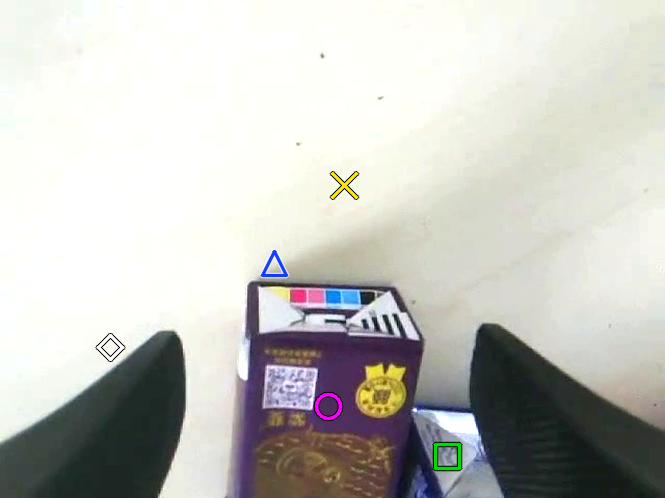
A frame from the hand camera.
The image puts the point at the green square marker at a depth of 6.2 inches.
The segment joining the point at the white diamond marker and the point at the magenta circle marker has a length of 2.8 inches.
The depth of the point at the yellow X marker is 6.0 inches.
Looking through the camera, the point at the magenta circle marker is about 5.5 inches away.
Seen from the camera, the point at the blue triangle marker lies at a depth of 6.2 inches.
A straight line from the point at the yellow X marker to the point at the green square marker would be 3.5 inches long.
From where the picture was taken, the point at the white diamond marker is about 6.3 inches away.
